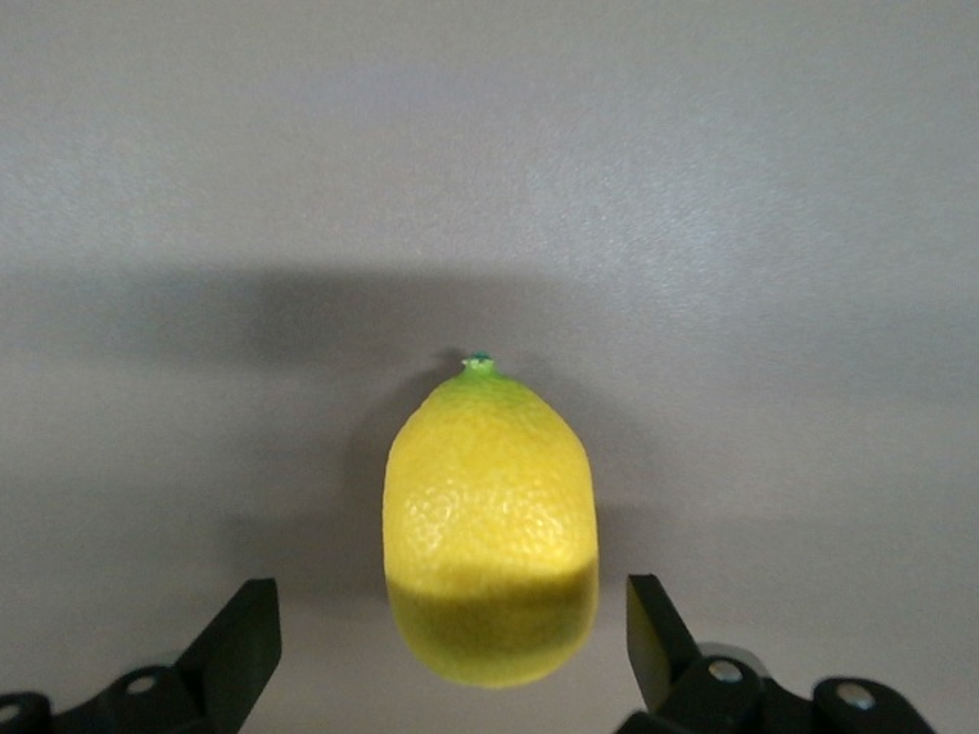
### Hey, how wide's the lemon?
About 5.3 centimetres across.

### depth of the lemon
13.5 centimetres or so.

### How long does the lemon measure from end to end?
8.6 centimetres end to end.

